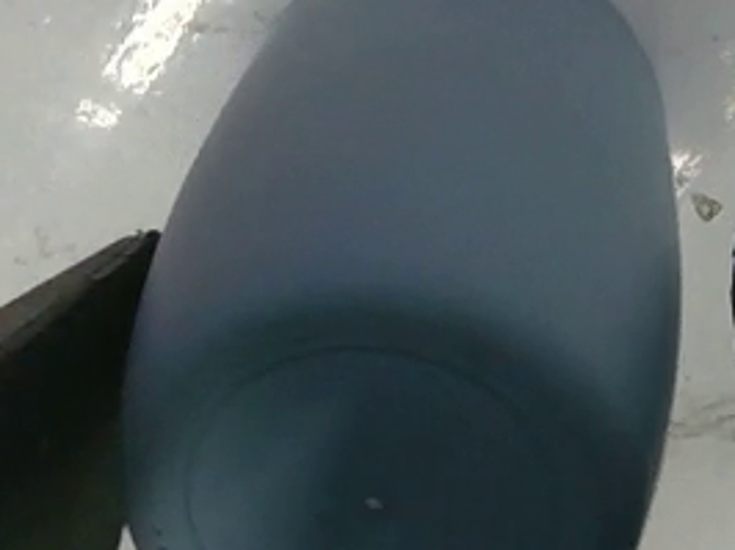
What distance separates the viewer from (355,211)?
112 millimetres

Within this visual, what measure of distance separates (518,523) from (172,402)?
3.6cm

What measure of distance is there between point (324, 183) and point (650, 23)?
9.5 centimetres

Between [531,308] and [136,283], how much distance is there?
5.7 centimetres

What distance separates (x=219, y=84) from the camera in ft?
0.67

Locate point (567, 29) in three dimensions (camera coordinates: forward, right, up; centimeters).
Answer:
(16.3, 3.1, 3.8)

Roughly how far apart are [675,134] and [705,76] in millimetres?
12

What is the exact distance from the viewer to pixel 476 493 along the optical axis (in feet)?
0.36

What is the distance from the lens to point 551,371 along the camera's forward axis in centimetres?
10.6

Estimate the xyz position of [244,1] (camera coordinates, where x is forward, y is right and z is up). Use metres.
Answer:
(0.195, -0.022, 0.050)

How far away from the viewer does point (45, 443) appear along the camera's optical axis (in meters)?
0.11

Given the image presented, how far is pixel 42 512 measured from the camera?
0.11 m

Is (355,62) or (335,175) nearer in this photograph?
(335,175)

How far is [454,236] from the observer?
0.362 ft

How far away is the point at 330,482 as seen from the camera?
4.37 inches

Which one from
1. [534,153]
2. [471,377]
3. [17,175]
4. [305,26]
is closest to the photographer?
[471,377]

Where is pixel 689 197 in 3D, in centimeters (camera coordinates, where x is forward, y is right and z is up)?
(19.9, 6.0, 1.4)

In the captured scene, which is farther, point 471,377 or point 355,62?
point 355,62

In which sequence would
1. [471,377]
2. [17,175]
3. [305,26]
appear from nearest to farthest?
1. [471,377]
2. [305,26]
3. [17,175]

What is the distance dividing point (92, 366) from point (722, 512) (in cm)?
15.2

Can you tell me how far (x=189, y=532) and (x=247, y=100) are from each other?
57 mm

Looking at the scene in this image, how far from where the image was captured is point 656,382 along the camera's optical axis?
12.2 centimetres

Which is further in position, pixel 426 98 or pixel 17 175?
pixel 17 175
